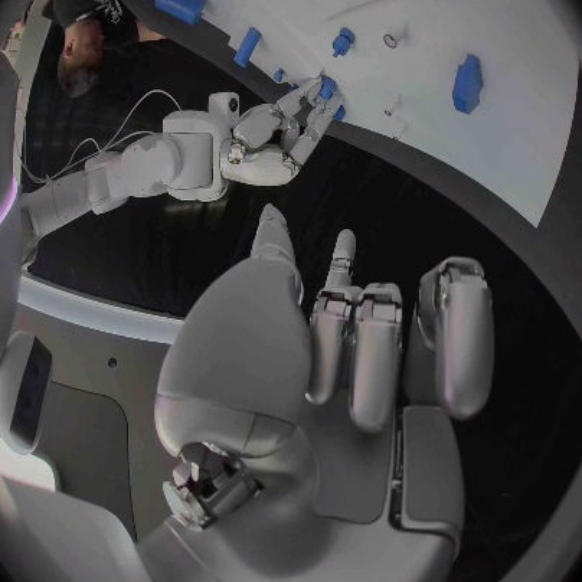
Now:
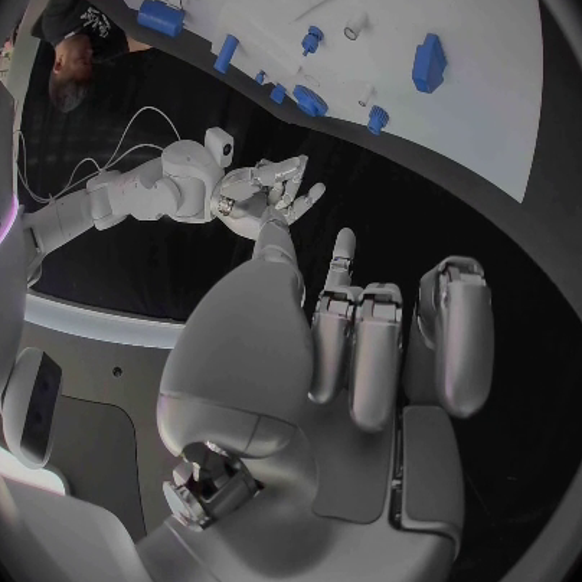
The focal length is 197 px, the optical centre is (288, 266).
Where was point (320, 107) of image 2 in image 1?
[337, 112]
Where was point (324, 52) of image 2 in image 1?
[354, 56]
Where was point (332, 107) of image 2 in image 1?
[350, 113]
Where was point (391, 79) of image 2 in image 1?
[421, 93]
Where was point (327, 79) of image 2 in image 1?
[351, 85]
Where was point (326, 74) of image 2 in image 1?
[351, 79]
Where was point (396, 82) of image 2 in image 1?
[426, 97]
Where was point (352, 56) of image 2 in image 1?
[383, 65]
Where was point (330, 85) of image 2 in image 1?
[353, 91]
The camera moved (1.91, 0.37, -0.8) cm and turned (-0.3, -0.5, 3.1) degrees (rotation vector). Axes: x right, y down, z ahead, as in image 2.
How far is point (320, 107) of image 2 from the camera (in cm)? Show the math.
Same point in image 1: (337, 112)
Lens distortion: too large to triangulate
Depth ≈ 26.4 cm
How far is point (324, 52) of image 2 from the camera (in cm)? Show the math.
Same point in image 1: (354, 56)
Lens distortion: too large to triangulate
Depth ≈ 14.7 cm
